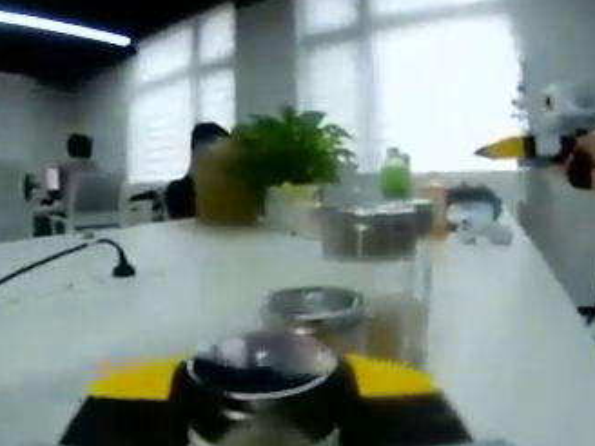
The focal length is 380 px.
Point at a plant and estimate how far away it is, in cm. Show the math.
Position in the image: (289, 145)
Endpoints: (236, 159), (350, 136)
Size in the image = sqrt((350 - 236)^2 + (159 - 136)^2) = 116 px
True size: about 34.9 cm
Depth = focal length * true size / size in the image = 380 * 34.9 / 116 = 114.3 cm
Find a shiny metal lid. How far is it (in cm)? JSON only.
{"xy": [253, 376], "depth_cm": 9.2}
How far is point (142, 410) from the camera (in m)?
0.081
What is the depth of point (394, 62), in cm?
249.4
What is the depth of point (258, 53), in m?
3.177
